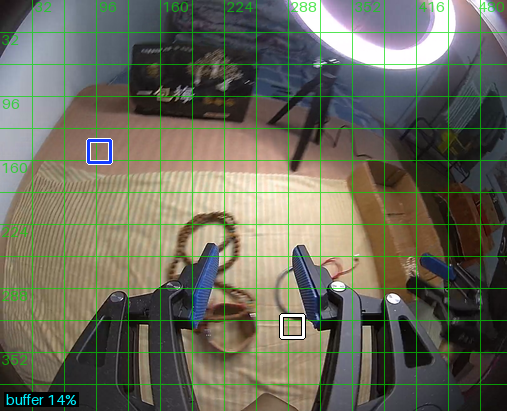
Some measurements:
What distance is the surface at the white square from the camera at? 0.196 m
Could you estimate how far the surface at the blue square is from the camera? 0.250 m
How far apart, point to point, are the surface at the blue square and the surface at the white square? 0.393 m
